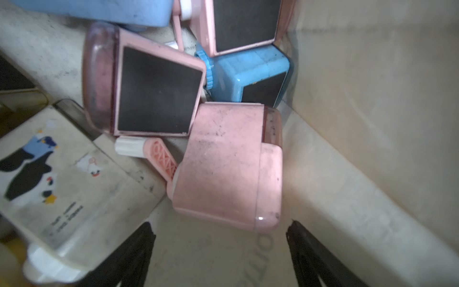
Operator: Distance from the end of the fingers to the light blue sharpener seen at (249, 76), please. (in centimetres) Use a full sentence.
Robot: The gap between the jaw tips and the light blue sharpener seen at (249, 76) is about 10.5 cm.
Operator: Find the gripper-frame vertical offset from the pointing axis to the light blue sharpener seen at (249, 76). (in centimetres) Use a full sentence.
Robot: For the arm to point straight at the light blue sharpener seen at (249, 76), its up/down shift in the gripper's own frame is 7.4 cm up.
